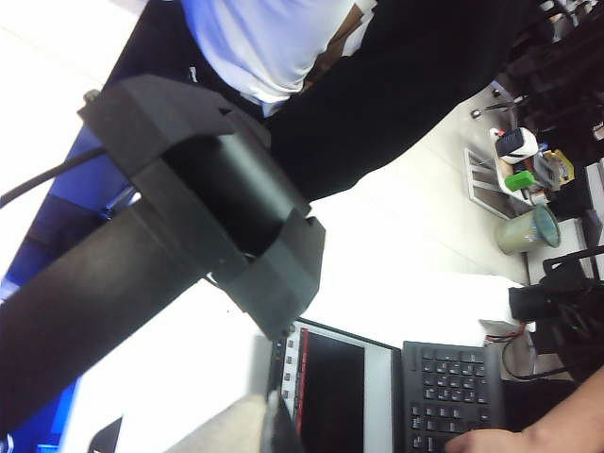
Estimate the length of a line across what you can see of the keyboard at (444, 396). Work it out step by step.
Physical size ≈ 11.5 cm
Endpoints: (403, 397), (501, 395)
Apparent size = sqrt((501 - 403)^2 + (397 - 395)^2) = 98 px
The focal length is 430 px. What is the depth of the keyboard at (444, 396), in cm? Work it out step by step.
Depth = focal length * physical size / apparent size = 430 * 11.5 / 98 = 50.5 cm
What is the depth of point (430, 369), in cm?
52.3
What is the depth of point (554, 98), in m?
1.509
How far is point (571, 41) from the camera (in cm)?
143.7
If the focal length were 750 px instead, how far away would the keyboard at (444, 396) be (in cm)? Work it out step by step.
Depth = focal length * physical size / apparent size = 750 * 11.5 / 98 = 88.0 cm
